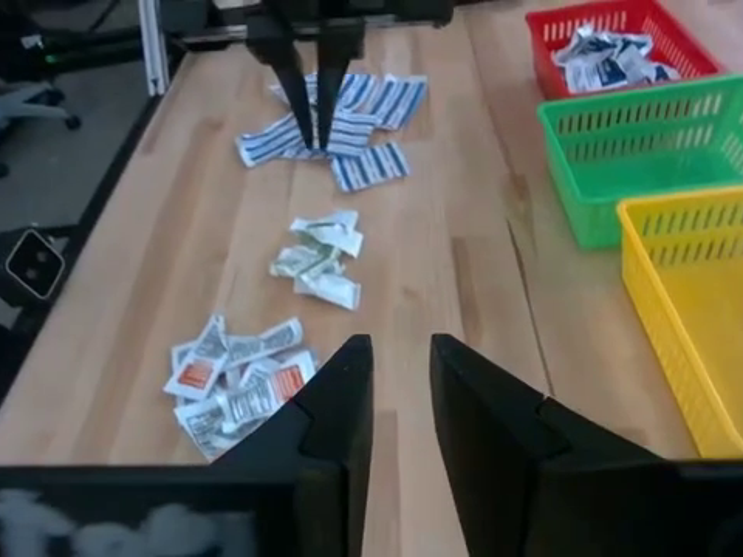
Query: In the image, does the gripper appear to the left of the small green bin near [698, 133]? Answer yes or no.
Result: yes
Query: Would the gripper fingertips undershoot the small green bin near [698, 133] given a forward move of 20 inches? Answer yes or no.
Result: no
